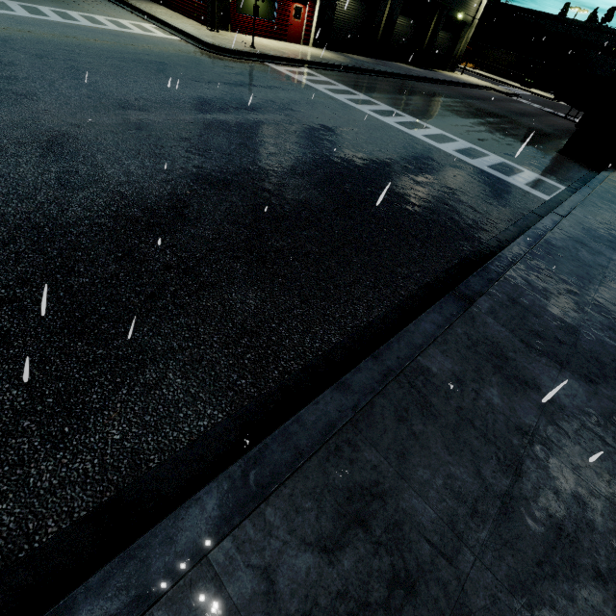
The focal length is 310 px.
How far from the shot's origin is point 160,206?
480cm

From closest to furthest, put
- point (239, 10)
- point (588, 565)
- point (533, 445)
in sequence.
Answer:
1. point (588, 565)
2. point (533, 445)
3. point (239, 10)

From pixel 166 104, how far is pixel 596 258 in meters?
10.8

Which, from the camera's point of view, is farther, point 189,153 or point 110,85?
point 110,85

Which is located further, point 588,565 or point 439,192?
point 439,192

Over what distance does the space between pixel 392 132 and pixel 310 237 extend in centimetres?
871

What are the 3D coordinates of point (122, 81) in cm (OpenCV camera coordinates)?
(-519, -635, 863)

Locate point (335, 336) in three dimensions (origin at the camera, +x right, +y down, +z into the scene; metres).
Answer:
(0.33, 0.34, 3.72)

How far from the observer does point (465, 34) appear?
34.8 m

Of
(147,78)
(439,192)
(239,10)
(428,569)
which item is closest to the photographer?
(428,569)

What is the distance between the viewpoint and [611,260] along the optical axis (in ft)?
21.8

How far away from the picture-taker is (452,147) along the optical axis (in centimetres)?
1175

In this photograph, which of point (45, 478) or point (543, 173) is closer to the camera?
point (45, 478)

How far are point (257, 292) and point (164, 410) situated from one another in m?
1.79

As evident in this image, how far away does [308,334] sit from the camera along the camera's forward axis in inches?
144

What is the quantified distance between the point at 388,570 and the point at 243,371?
6.36ft

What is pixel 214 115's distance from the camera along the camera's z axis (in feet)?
27.4

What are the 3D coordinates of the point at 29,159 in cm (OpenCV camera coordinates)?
(-445, -237, 492)

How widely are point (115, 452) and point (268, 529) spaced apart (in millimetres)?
1315

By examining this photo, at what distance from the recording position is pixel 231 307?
368 centimetres

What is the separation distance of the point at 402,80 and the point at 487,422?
27.8 m

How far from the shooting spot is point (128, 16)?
1617 cm

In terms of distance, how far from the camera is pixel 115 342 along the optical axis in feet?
9.95
